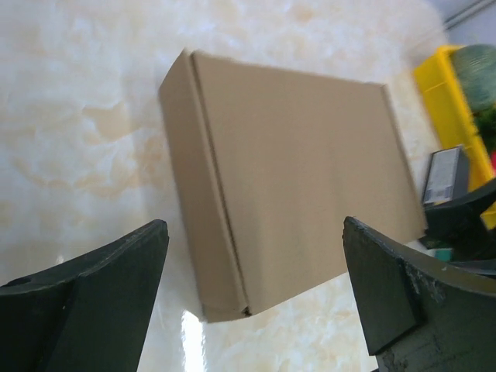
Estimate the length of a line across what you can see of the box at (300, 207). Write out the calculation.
Real span ≈ 17.8 cm
Endpoints: (272, 68), (317, 285)
Span in the image = √((317 - 272)² + (285 - 68)²) = 222 px
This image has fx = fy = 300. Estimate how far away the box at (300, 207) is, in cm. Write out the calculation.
Distance = focal length · real span / span in the image = 300 · 17.8 / 222 = 24.1 cm
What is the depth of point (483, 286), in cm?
6.6
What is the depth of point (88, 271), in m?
0.08
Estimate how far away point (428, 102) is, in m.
0.57
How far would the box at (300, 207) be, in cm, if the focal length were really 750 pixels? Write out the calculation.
Distance = focal length · real span / span in the image = 750 · 17.8 / 222 = 60.1 cm
